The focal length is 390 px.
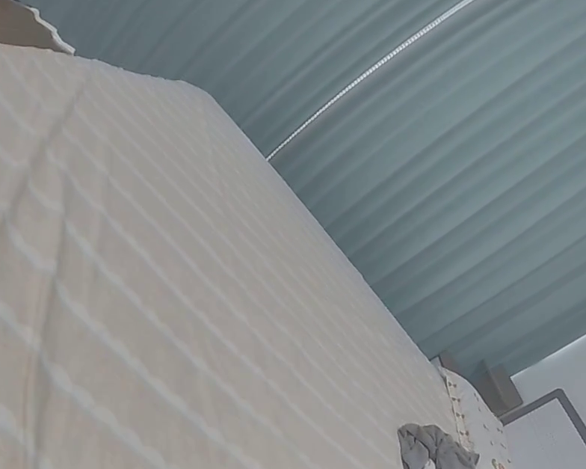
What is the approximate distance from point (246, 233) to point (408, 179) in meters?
1.110

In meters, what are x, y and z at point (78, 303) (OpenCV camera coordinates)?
(-0.220, 0.060, 0.366)

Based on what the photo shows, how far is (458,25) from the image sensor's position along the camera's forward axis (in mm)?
1546

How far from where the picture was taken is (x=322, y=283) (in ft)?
3.411

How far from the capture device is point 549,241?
1.679 meters

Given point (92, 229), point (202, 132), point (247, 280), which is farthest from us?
point (202, 132)

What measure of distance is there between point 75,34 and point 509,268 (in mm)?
2425

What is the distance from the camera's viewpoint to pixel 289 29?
166.8 centimetres

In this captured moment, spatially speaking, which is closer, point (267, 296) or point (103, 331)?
point (103, 331)

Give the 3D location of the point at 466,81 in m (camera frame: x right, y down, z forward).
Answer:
(0.715, -0.686, 1.595)

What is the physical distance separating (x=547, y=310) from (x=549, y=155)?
0.783 metres

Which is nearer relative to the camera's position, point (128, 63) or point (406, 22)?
point (406, 22)

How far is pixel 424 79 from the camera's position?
64.11 inches

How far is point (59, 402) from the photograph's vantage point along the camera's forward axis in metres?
0.273

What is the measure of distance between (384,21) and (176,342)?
1634 mm

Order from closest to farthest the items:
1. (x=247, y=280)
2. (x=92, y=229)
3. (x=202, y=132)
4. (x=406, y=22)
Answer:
(x=92, y=229)
(x=247, y=280)
(x=202, y=132)
(x=406, y=22)

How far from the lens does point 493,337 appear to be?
72.69 inches

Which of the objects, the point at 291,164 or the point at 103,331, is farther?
the point at 291,164

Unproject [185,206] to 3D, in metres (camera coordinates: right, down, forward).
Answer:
(-0.190, -0.055, 0.701)

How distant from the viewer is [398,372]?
1.086m

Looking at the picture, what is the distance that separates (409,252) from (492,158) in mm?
571

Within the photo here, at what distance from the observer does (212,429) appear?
1.267 ft

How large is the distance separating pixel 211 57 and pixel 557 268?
1.896 metres
